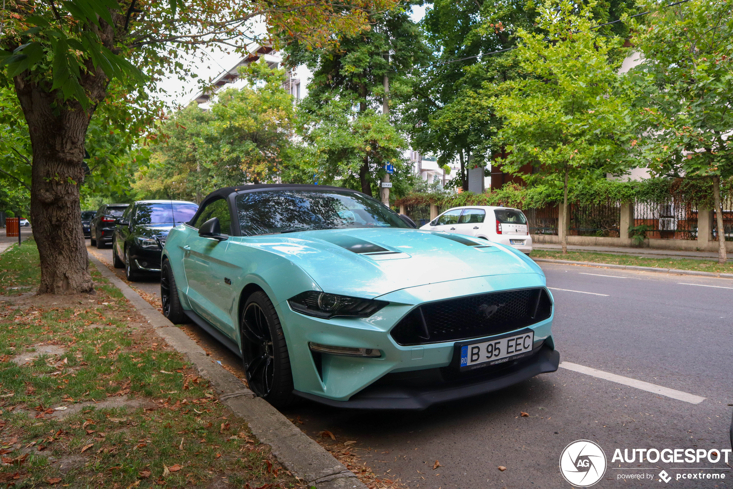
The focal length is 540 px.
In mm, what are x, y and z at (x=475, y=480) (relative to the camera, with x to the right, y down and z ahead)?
(545, 1177, 2674)

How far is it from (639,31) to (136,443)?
56.5 feet

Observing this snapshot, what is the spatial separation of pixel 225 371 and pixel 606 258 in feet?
48.3

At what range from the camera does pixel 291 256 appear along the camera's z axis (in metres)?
3.45

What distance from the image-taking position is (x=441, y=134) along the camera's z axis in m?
28.6

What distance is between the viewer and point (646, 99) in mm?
14445

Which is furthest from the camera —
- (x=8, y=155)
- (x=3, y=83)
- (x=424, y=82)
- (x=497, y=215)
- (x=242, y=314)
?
(x=424, y=82)

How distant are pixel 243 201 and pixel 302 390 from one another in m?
2.03

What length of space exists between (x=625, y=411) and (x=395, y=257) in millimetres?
1818

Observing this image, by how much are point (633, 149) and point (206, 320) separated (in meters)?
13.6

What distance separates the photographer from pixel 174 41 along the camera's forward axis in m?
8.82

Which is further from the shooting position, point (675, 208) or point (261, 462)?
point (675, 208)

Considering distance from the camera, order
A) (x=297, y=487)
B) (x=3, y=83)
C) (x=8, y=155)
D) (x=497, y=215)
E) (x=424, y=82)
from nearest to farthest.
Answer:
(x=297, y=487), (x=3, y=83), (x=8, y=155), (x=497, y=215), (x=424, y=82)

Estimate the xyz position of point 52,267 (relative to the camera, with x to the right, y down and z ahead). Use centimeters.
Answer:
(-454, 33, 775)

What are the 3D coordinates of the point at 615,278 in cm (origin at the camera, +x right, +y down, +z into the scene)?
(536, 73, 1155)

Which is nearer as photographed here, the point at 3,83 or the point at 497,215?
the point at 3,83

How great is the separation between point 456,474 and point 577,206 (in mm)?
21316

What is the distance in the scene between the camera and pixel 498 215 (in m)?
15.6

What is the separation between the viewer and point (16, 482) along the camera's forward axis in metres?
2.49

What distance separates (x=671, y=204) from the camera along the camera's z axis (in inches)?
727

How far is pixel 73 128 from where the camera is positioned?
7.62 meters

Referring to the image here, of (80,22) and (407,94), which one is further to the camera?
(407,94)

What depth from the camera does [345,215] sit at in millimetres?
4672
